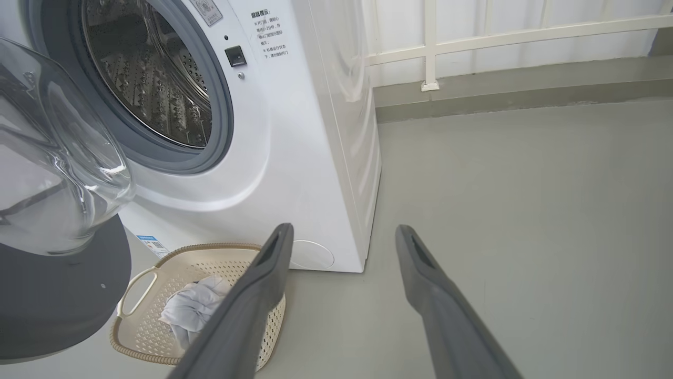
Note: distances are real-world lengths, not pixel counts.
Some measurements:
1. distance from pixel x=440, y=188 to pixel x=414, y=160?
Roughly 6.2 in.
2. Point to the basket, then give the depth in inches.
x=161, y=266, 20.5 in
